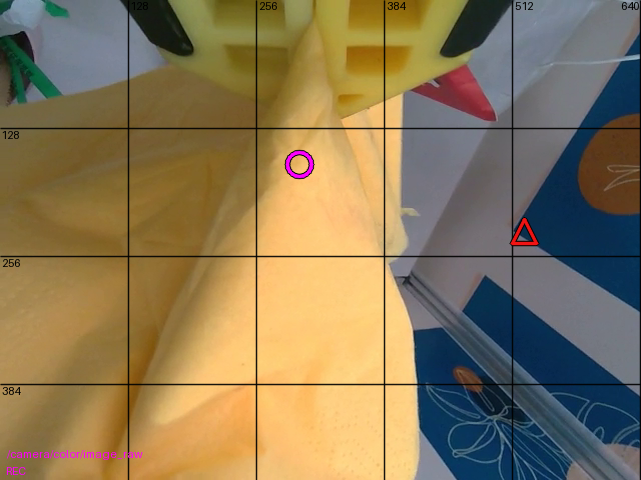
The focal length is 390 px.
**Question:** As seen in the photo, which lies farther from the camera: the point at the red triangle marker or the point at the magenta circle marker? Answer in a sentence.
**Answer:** The point at the red triangle marker lies farther out.

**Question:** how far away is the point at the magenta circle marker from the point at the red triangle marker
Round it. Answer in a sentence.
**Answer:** It comes to 80cm.

